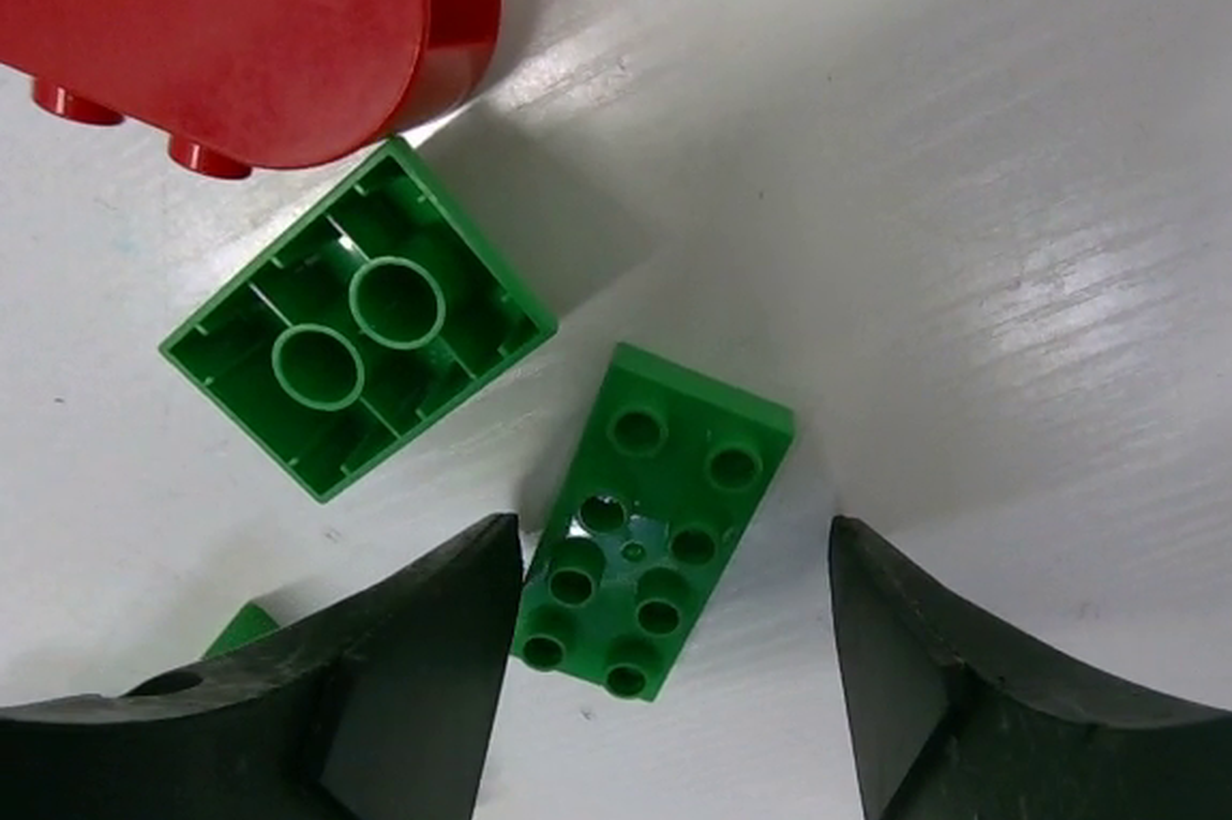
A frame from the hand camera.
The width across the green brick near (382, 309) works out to 3.1cm.
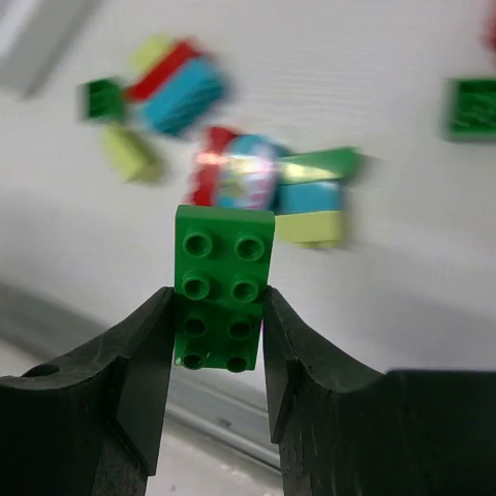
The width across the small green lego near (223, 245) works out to 3.0cm.
